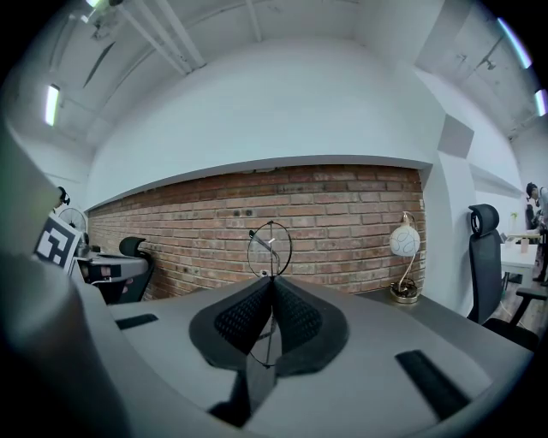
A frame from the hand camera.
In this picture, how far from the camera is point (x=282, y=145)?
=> The camera is 534 mm from point (x=282, y=145).
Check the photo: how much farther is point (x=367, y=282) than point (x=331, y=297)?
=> About 476 mm.
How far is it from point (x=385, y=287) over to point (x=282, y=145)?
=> Looks like 907 mm.
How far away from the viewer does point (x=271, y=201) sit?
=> Looks like 663 mm.
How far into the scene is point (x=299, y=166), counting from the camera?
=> The camera is 655 mm from point (x=299, y=166).
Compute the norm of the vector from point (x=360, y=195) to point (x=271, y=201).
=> roughly 467 mm
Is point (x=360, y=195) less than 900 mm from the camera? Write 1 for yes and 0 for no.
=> 1
